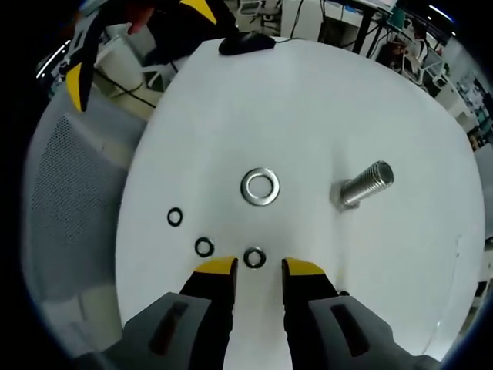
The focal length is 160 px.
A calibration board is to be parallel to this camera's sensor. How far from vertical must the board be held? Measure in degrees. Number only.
71
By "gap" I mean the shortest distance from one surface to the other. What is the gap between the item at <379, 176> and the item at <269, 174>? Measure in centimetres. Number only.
5.2
